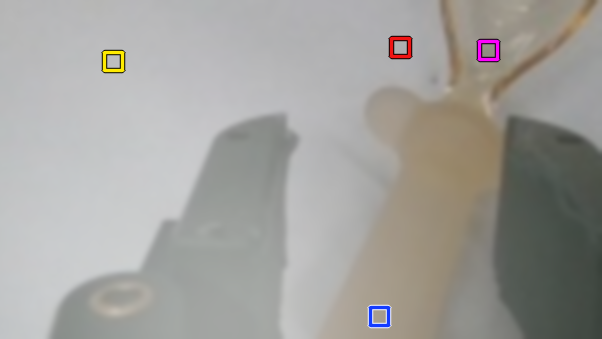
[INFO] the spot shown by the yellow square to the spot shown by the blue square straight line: 62 millimeters.
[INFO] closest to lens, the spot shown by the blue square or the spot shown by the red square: The spot shown by the blue square.
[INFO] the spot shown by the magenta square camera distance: 120 millimeters.
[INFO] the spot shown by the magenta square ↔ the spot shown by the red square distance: 14 millimeters.
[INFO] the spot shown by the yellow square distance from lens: 127 millimeters.
